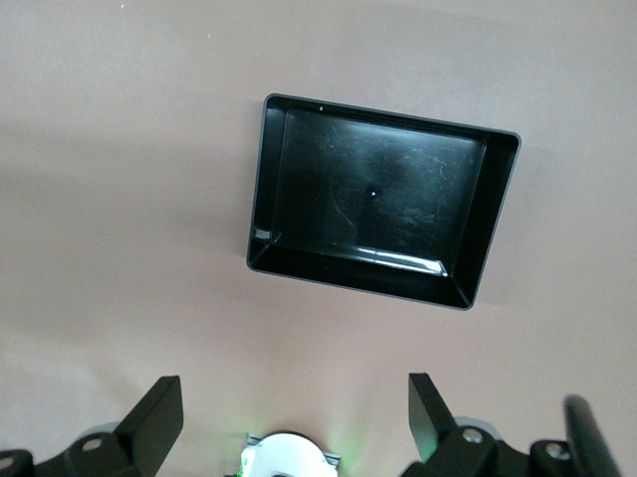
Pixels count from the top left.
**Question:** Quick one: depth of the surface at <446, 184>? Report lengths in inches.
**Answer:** About 23.1 inches.

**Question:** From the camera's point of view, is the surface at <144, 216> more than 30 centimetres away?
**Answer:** Yes.

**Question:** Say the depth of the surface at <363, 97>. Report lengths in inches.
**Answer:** About 22.4 inches.

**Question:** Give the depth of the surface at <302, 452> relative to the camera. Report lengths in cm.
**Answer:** About 71.2 centimetres.

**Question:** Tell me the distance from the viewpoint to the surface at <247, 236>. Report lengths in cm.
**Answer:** About 65.1 centimetres.

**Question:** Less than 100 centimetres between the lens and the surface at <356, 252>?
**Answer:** Yes.

